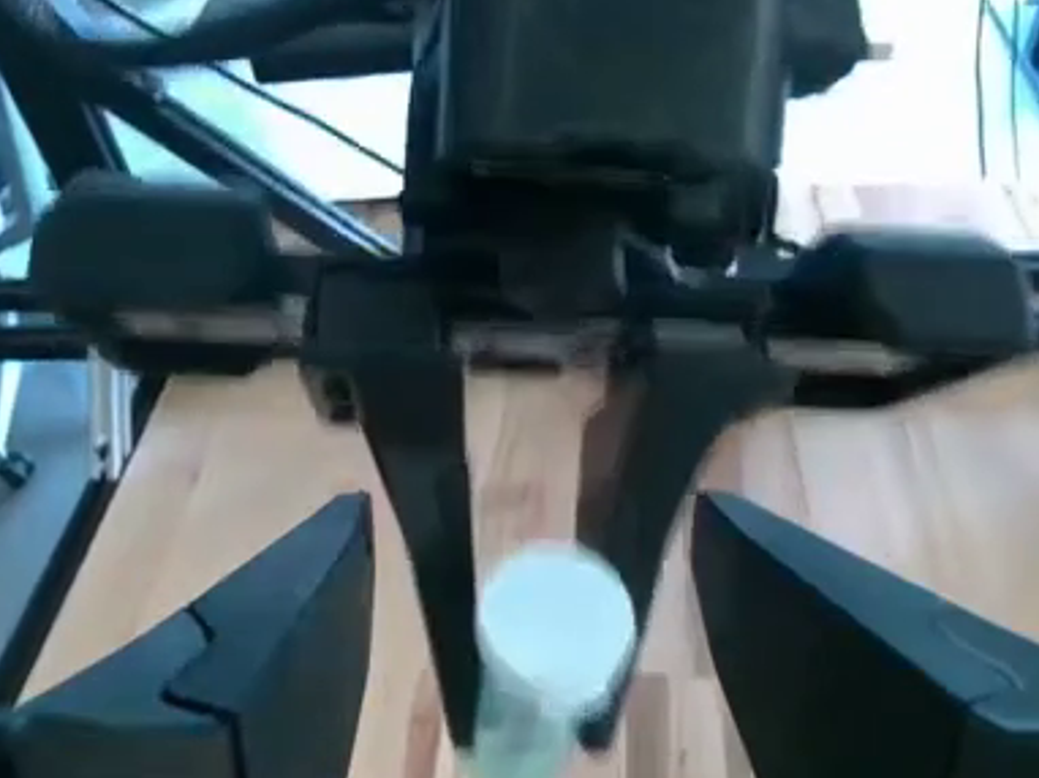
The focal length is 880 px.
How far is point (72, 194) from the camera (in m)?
0.141
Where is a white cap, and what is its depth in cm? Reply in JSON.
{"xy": [550, 605], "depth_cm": 14.6}
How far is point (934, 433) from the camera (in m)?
0.502
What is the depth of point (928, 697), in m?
0.062
